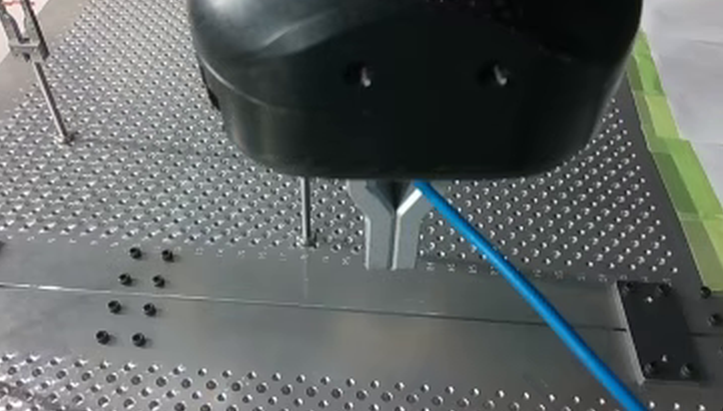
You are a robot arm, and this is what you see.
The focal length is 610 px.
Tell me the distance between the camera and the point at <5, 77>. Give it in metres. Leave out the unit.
0.743
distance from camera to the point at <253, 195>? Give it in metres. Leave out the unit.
0.628
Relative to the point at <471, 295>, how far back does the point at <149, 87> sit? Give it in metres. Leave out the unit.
0.189
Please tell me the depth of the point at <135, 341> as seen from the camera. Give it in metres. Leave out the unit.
0.504
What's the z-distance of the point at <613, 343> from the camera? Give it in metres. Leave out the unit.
0.529
